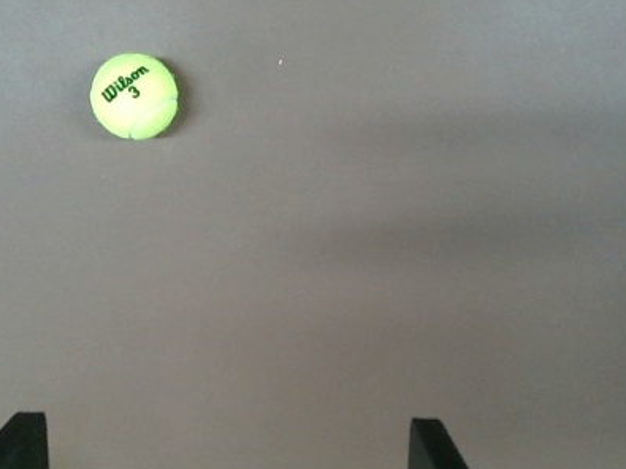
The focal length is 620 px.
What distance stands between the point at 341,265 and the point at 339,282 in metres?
0.017

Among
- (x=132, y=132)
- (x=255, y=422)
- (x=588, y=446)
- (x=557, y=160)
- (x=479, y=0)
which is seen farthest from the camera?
(x=588, y=446)

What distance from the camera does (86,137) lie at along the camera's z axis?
20.48 inches

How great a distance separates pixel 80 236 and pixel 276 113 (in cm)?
20.9

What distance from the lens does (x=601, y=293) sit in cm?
60.0

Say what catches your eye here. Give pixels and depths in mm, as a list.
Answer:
- ball [133,95]: 457 mm

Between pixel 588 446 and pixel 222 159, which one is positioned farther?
pixel 588 446

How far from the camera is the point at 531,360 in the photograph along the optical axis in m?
0.611

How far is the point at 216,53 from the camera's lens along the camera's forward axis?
513mm

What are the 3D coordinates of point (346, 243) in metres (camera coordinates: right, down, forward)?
(0.029, 0.008, 0.565)

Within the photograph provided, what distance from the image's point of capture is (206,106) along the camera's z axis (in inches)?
20.62

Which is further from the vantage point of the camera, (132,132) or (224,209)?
(224,209)

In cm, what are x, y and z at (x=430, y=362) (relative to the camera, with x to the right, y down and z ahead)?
(11.1, 12.2, 60.2)

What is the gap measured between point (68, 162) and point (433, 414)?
42.0cm

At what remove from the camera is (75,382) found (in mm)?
575

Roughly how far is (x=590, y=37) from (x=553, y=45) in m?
0.032

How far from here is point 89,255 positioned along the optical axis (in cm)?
54.6

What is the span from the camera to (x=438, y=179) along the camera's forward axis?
21.99 inches
